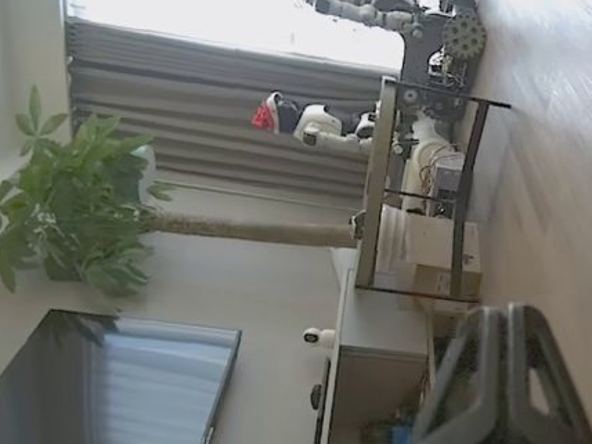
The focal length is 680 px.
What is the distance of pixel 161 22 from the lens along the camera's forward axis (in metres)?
4.266

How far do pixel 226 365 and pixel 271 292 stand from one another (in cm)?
55.1

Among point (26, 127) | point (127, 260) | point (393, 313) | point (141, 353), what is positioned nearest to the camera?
point (393, 313)

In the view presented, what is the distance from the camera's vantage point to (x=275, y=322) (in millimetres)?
3190

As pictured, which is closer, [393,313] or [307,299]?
[393,313]

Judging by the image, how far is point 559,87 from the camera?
176.6cm

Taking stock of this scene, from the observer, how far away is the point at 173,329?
3.138 m

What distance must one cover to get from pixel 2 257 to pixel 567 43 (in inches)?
117.27

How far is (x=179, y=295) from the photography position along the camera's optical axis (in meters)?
3.410

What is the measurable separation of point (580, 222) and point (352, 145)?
2297 mm

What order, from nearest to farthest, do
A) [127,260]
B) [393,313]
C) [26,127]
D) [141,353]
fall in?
1. [393,313]
2. [141,353]
3. [127,260]
4. [26,127]

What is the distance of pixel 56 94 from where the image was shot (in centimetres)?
446.5

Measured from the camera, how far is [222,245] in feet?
12.329

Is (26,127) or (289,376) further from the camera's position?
(26,127)

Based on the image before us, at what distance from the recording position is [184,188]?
4.415 metres

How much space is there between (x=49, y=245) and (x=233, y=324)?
3.765 ft

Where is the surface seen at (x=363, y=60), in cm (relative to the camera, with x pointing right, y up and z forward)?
(37.8, 92.5, 400.3)

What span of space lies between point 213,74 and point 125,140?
60.2 cm

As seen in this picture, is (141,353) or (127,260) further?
(127,260)

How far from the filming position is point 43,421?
2.784 m

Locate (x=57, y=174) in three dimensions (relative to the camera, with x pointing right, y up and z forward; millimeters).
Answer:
(-1141, 235, 3914)

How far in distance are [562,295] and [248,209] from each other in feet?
9.134

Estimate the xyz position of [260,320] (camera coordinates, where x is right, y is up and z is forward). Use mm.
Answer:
(-140, -435, 3213)
